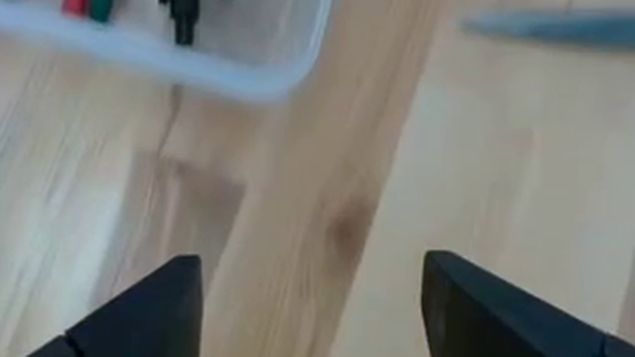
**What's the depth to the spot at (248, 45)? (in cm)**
22.8cm

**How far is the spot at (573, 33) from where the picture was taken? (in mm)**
245mm

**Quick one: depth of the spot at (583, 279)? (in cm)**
22.7cm

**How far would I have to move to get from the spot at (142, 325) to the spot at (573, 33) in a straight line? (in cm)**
21.5cm

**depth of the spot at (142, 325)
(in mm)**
76mm

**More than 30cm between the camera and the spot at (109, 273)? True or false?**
False

